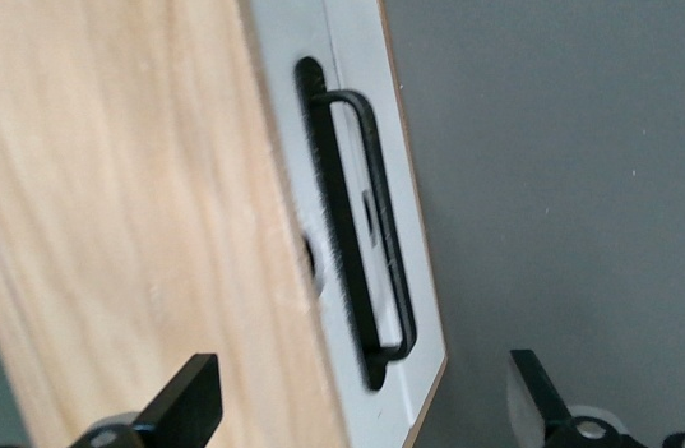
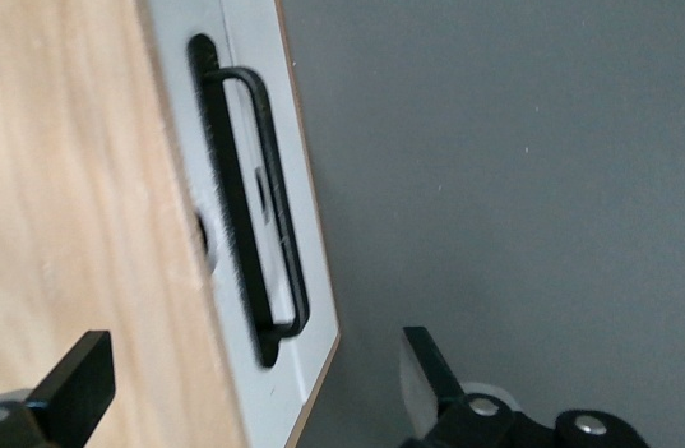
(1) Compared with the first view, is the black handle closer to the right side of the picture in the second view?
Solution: No.
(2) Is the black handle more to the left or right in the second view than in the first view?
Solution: Left.
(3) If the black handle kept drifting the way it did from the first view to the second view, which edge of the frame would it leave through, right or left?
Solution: Left.
